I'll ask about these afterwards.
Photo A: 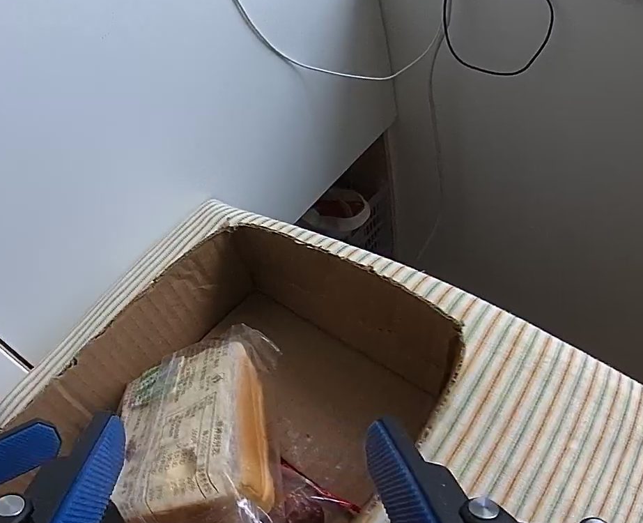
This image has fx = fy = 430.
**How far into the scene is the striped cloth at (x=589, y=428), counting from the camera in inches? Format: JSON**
{"answer_in": 7.7}

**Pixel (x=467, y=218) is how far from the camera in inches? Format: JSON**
{"answer_in": 28.0}

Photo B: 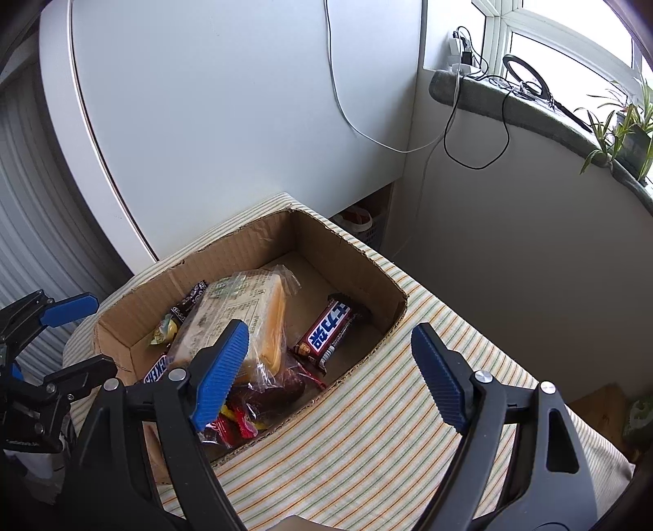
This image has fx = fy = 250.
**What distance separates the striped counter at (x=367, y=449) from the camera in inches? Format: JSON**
{"answer_in": 6.3}

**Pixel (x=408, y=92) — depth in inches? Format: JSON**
{"answer_in": 18.3}

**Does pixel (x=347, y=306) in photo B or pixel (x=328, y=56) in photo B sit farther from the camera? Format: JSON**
{"answer": "pixel (x=328, y=56) in photo B"}

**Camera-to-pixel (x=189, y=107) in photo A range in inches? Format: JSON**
{"answer_in": 14.1}

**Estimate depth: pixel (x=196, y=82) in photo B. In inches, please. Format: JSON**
{"answer_in": 8.2}

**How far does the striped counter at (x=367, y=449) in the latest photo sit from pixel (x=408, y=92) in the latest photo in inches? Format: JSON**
{"answer_in": 25.0}

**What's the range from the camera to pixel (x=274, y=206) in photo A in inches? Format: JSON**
{"answer_in": 19.9}

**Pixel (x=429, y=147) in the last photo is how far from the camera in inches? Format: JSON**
{"answer_in": 21.2}

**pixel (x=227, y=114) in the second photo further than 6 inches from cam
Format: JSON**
{"answer": true}

